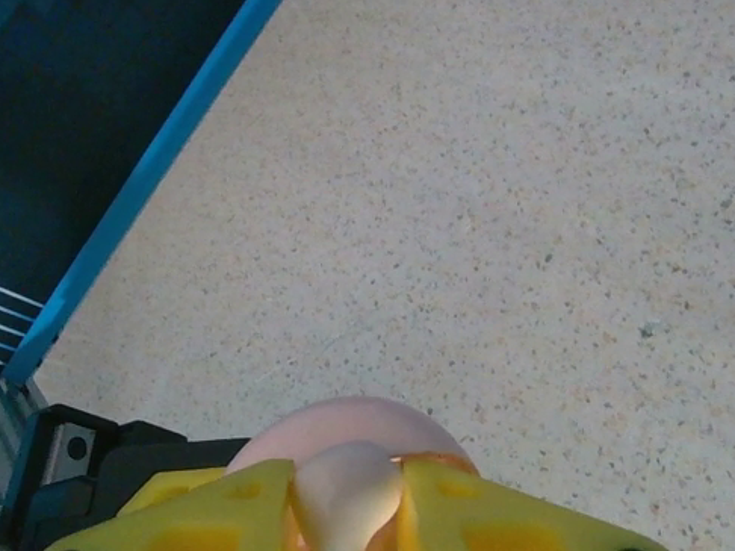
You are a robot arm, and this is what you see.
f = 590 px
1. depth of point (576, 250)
12.6 in.
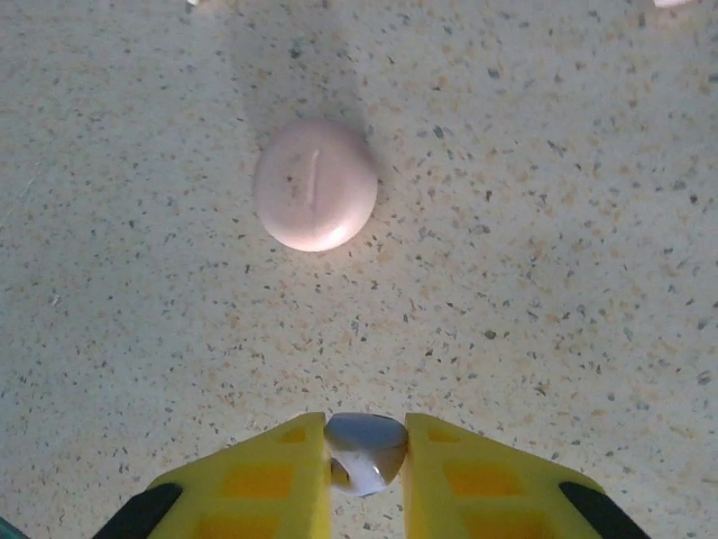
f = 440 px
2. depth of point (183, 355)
8.1 in.
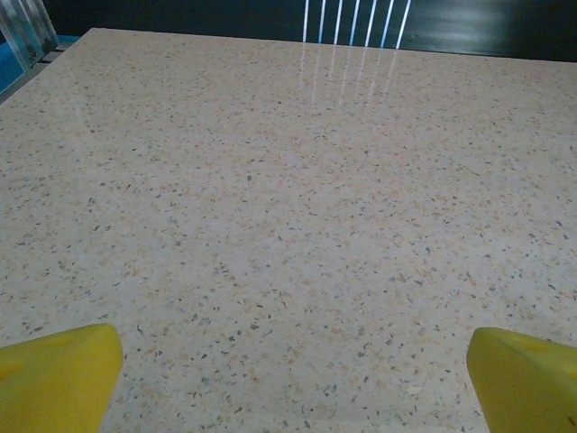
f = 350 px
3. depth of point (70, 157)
10.1 in.
